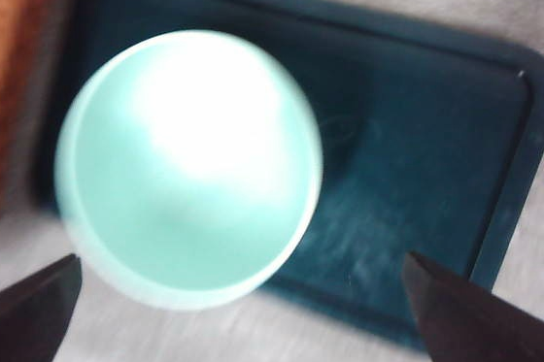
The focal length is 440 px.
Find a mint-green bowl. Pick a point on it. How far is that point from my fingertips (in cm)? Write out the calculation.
Where the fingertips would meet: at (245, 266), depth ~ 12.3 cm
Mint-green bowl: at (189, 158), depth ~ 24.7 cm
Ahead = object depth - fingertip depth = 24.7 - 12.3 = 12.4 cm
Right of the fingertips ~ -3.0 cm
Down from the fingertips ~ -3.1 cm
Straight-line distance = sqrt(ahead**2 + right**2 + down**2) = sqrt(12.4**2 + (-3.0)**2 + (-3.1)**2) = 13.1 cm
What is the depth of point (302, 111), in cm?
18.3
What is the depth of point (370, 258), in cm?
23.5
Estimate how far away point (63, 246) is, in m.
0.277
